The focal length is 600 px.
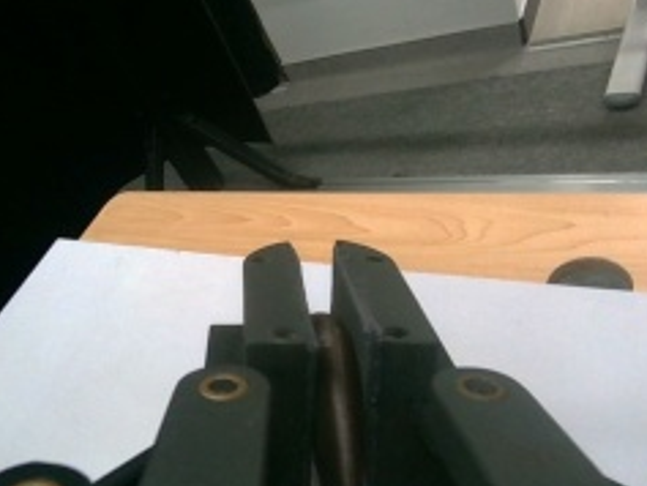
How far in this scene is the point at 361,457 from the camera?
0.080 metres

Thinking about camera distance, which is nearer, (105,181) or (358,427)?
(358,427)

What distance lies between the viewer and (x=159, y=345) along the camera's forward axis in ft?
1.578

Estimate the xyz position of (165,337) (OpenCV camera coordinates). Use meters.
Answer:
(-0.133, 0.079, 0.485)

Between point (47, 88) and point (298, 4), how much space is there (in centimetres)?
87.0

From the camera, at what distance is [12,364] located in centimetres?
53.7

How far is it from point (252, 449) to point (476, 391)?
3.0 cm

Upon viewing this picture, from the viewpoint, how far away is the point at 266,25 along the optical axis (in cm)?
197.1

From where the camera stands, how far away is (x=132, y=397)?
0.453 metres

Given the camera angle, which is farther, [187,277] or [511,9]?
[511,9]

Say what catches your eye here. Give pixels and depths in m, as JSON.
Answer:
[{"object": "small dark knob", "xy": [585, 271], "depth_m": 0.409}]

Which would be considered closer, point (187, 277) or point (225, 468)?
point (225, 468)

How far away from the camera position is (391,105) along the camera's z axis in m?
1.736

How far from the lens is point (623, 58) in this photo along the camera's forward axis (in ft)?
4.745

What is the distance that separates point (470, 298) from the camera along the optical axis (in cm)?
40.2

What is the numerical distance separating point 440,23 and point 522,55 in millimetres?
250

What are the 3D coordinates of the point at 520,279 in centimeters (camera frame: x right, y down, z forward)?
(13.3, 2.6, 42.3)

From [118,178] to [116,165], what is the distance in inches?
1.43
